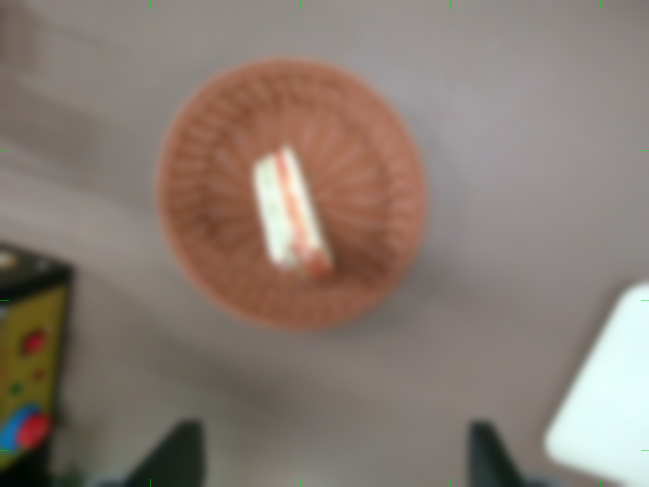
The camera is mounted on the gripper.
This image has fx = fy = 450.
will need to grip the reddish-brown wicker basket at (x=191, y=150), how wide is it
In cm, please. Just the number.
29.4
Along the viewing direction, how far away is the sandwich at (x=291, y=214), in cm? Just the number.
45.1
